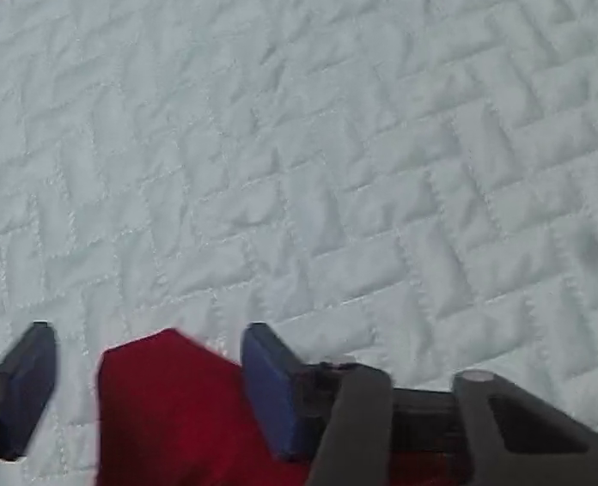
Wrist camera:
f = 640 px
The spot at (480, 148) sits 19.9 cm from the camera.
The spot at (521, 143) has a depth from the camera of 19.7 cm.
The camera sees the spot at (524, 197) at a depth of 19.2 cm.
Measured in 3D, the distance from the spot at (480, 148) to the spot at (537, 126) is 2.2 cm.
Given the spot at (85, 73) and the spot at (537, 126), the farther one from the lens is the spot at (85, 73).
